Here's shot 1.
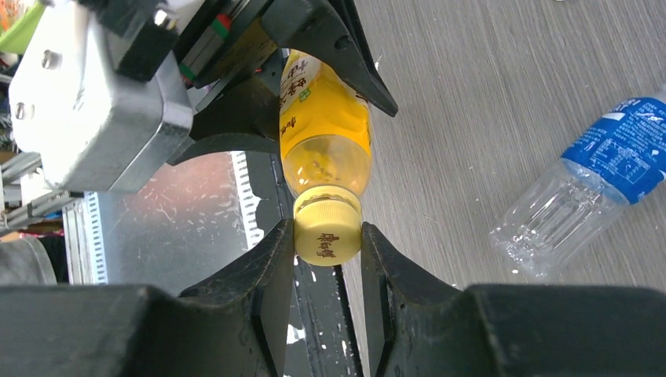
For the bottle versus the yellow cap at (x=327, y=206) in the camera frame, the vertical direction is up.
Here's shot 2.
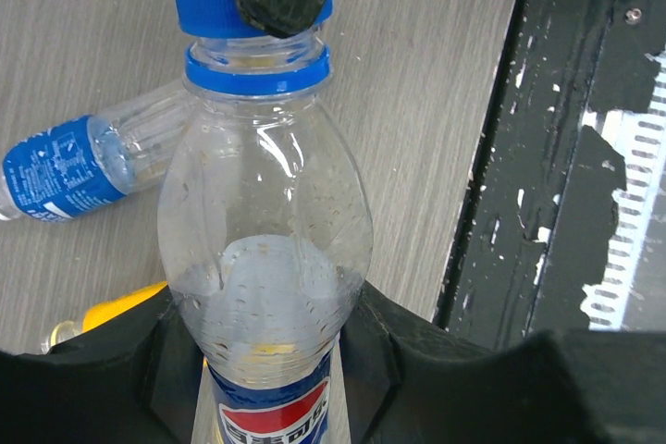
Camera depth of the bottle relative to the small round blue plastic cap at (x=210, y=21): farther.
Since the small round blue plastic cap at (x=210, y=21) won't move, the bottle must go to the right in the image to meet it.
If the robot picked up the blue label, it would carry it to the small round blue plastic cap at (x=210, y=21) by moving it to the right in the frame.
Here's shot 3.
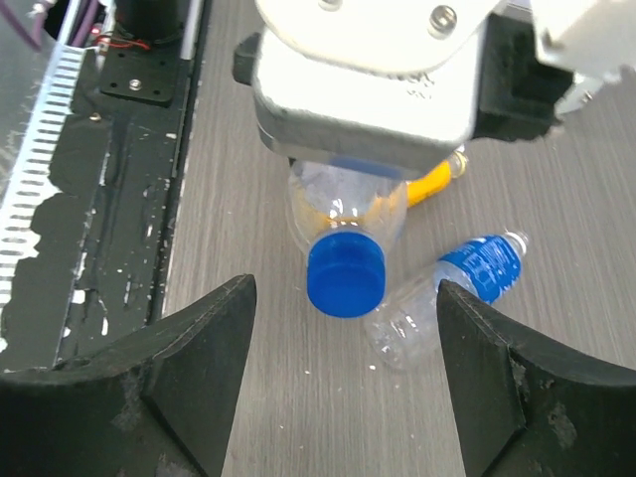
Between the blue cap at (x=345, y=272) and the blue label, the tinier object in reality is the blue cap.
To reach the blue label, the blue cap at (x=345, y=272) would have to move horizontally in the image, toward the right.
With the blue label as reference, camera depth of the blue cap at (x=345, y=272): closer.
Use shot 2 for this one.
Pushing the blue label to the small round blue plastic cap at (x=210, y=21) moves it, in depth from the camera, closer
